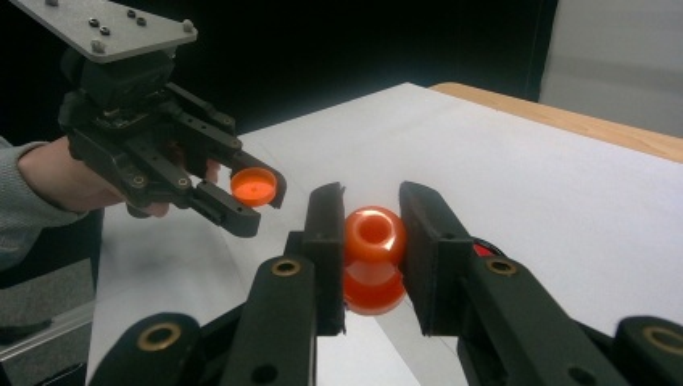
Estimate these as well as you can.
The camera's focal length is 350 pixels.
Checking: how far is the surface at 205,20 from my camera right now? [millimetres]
641 mm
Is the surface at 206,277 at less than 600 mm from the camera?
Yes
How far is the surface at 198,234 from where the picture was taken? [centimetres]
33 cm
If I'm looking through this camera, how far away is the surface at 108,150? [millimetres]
185 mm
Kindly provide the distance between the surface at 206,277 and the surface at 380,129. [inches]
12 in
